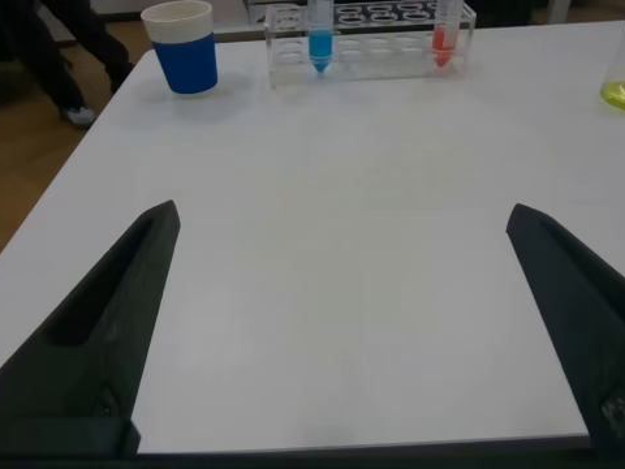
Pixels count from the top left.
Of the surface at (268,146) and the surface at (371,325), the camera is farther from the surface at (268,146).
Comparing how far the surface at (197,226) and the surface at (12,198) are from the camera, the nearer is the surface at (197,226).
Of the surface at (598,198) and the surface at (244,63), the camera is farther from the surface at (244,63).
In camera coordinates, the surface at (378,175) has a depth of 375 mm.
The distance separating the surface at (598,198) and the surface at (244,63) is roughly 448 mm.
